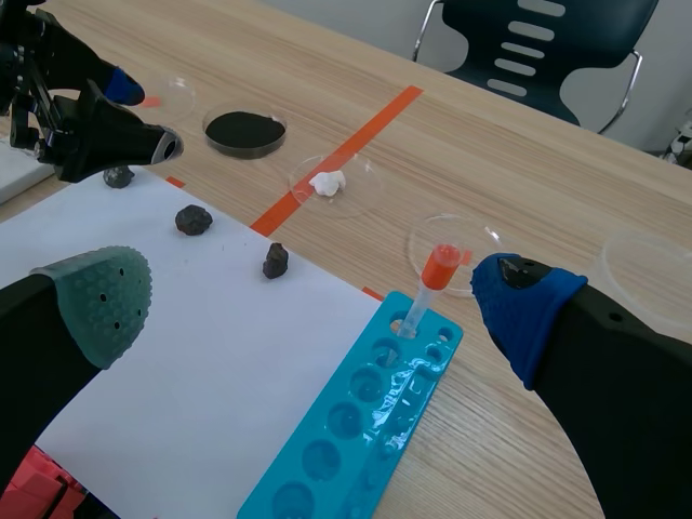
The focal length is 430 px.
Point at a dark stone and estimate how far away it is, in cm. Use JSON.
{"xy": [193, 221], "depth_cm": 35.1}
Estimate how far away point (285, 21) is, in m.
0.63
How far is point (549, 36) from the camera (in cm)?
100.8
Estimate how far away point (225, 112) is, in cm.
47.3
